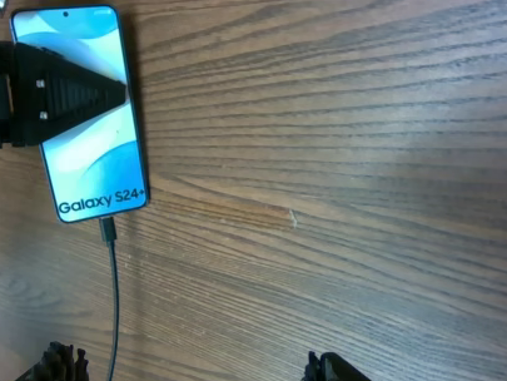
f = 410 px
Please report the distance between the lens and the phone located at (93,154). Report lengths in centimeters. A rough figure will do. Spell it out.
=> thirty-three centimetres
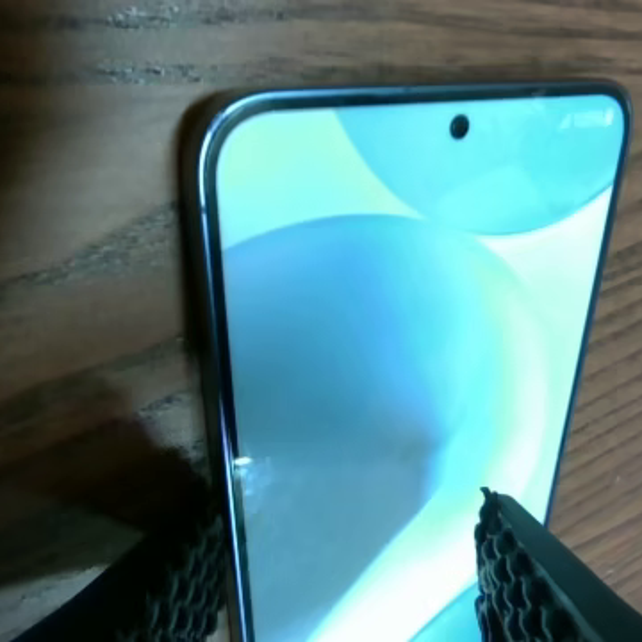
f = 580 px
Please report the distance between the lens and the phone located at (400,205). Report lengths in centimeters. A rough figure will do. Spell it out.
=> eight centimetres
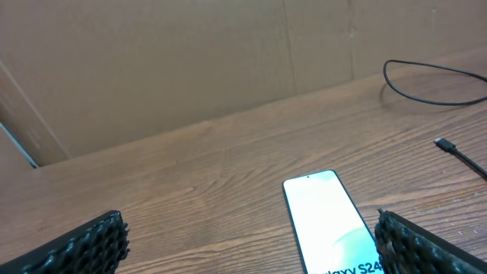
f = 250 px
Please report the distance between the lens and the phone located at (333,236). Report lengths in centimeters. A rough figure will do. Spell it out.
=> twenty-six centimetres
